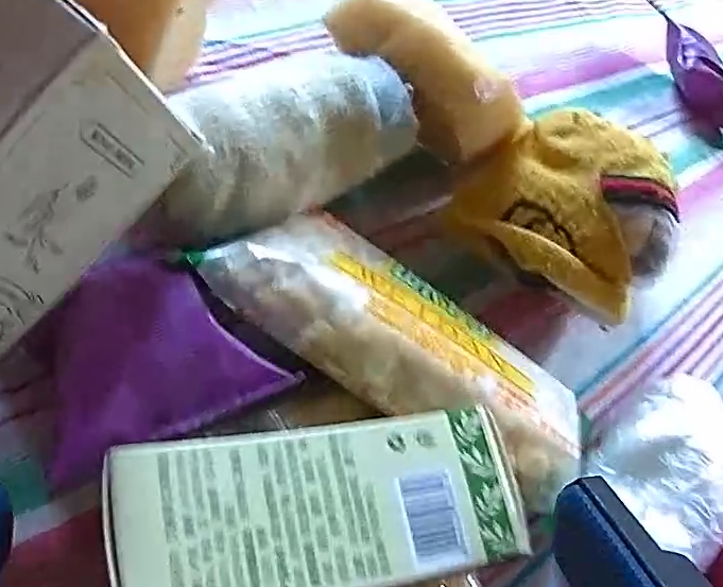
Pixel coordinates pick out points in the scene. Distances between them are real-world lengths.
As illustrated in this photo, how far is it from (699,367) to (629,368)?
0.04 metres

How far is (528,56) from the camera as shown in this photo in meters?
0.30

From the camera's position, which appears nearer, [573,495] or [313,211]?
[573,495]

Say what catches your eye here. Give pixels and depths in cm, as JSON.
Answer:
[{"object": "yellow knit hat", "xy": [583, 203], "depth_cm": 18.7}, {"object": "snack bag", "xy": [392, 341], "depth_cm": 14.8}, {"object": "purple pouch", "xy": [148, 362], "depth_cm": 13.0}, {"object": "rolled towel", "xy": [286, 150], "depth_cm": 15.8}]

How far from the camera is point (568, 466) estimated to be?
0.15 m

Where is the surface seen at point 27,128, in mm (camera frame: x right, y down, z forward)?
(-54, -27, 94)

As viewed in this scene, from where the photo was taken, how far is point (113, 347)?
13.0 centimetres

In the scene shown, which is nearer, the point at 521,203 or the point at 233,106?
the point at 233,106

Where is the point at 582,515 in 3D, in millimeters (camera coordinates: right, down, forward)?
(38, 37, 102)

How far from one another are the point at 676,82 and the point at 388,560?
0.32 meters

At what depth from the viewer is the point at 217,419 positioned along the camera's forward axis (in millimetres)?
141

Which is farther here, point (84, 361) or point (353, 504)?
point (84, 361)

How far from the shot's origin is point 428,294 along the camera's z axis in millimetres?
173

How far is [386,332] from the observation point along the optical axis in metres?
0.15

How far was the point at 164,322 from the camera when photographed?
0.13 metres

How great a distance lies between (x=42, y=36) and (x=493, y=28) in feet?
0.84

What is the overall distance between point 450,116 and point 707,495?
0.12m

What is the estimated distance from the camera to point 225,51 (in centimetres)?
23.8
